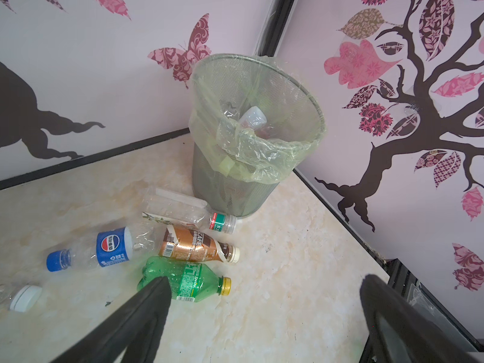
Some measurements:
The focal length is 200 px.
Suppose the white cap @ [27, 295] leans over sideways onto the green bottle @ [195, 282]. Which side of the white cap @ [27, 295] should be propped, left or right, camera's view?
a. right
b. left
a

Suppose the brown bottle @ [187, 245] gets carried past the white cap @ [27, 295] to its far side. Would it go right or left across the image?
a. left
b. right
a

